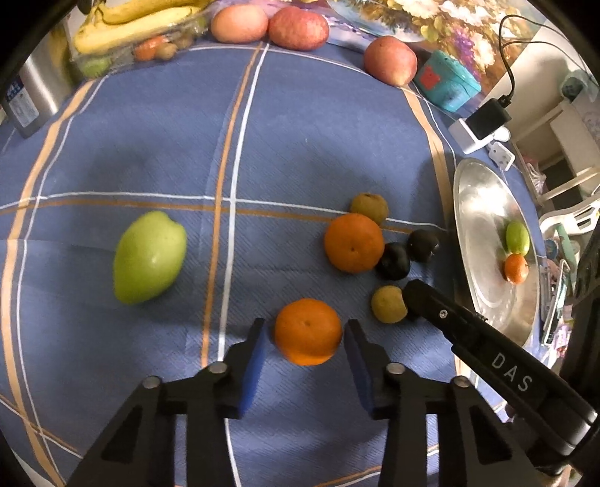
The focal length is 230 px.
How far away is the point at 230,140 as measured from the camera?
15.0cm

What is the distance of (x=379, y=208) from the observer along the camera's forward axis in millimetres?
148

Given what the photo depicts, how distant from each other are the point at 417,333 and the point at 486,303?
0.390 feet

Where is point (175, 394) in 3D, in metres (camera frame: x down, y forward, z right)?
(0.045, 0.061, -0.044)

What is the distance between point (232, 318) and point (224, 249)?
0.041 meters

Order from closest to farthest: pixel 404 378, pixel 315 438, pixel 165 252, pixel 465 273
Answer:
1. pixel 404 378
2. pixel 165 252
3. pixel 315 438
4. pixel 465 273

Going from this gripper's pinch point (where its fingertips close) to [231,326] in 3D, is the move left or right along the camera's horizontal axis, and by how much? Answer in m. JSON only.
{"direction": "left", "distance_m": 0.042}

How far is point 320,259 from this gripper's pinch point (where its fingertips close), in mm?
43

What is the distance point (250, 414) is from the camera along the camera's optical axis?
0.380 feet

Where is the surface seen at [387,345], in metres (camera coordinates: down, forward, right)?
(0.059, 0.150, 0.060)

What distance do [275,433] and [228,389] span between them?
8.3 cm

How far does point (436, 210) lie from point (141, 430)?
0.821 ft

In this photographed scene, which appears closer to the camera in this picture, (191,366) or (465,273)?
(191,366)

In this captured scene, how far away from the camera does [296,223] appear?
150mm

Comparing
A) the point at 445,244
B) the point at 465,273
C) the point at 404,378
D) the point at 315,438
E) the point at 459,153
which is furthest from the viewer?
the point at 459,153

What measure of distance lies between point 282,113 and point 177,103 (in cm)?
9.7

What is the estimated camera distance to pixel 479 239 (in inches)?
8.29

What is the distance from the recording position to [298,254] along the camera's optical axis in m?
0.146

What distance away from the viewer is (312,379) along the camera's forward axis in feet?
0.431

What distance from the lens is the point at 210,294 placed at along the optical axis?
0.416 feet

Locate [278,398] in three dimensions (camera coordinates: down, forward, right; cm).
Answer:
(8.3, 12.3, -1.5)

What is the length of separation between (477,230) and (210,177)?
277 millimetres

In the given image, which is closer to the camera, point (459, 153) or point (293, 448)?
point (293, 448)

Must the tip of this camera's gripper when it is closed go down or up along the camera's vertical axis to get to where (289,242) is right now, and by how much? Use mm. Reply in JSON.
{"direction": "up", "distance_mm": 48}

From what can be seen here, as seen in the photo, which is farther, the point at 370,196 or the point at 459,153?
the point at 459,153

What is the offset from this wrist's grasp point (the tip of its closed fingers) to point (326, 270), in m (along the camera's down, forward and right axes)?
(-0.030, 0.019, 0.015)

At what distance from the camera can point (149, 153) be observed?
0.131 metres
